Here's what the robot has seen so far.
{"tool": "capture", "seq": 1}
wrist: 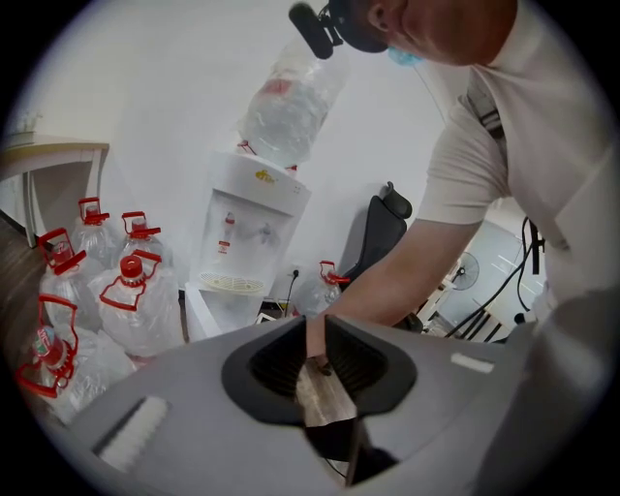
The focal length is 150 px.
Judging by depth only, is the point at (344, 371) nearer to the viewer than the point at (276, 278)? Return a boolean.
true
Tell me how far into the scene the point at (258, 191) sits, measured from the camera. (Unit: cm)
36.2 centimeters
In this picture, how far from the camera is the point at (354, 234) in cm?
97.1 centimeters
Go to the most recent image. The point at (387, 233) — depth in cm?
92.9 centimeters
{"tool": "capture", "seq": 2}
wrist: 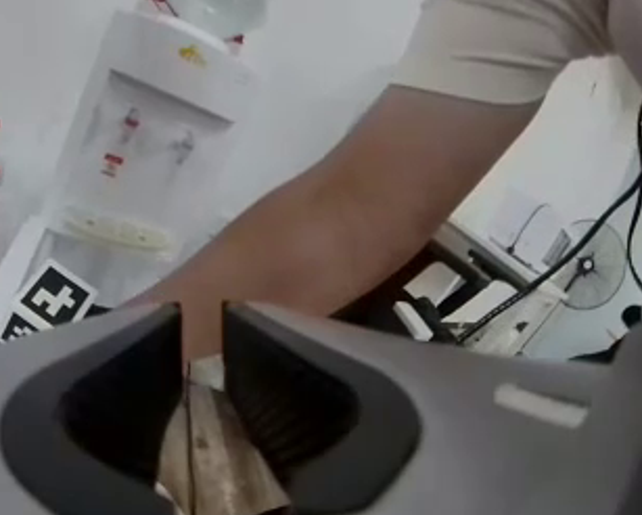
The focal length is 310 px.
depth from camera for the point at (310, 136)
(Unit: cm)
94.5 centimeters
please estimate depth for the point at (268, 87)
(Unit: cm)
77.7 centimeters
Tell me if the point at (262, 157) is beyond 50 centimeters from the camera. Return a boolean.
true
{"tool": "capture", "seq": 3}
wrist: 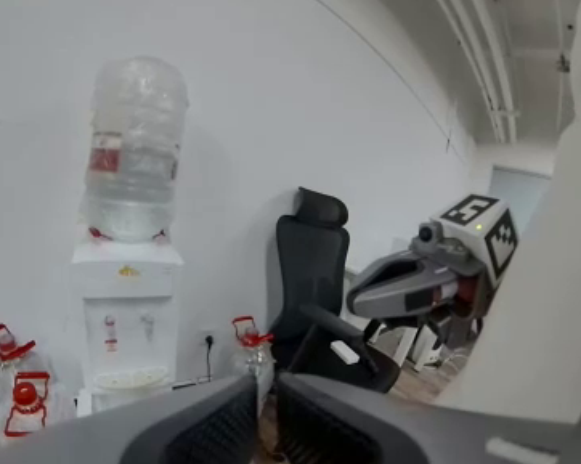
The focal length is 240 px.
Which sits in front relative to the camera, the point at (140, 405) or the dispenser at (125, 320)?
the point at (140, 405)
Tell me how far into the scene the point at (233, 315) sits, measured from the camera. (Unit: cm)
109.6 centimeters
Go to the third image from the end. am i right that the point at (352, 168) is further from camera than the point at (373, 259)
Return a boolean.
false
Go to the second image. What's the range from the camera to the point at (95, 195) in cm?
47.9 centimeters
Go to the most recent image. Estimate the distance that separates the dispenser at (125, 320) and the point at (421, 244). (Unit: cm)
69.5 centimeters
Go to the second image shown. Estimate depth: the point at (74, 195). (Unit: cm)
45.1 centimeters
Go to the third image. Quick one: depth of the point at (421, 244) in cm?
24.9 centimeters
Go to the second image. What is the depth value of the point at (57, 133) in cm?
53.6 centimeters
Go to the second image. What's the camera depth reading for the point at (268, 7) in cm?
48.5 centimeters
